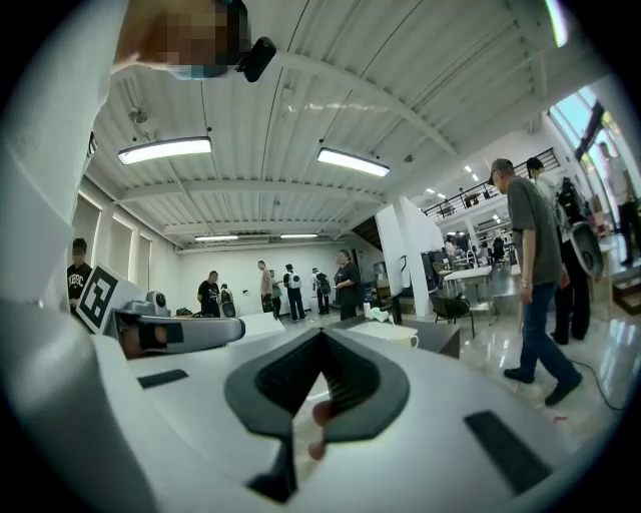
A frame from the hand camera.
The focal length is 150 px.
which farther the point at (432, 261) or the point at (316, 315):
the point at (316, 315)
the point at (308, 170)–the cup @ (405, 342) distance:
8.4 ft
depth reading for the point at (427, 272):
10.0 ft
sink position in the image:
not in the image
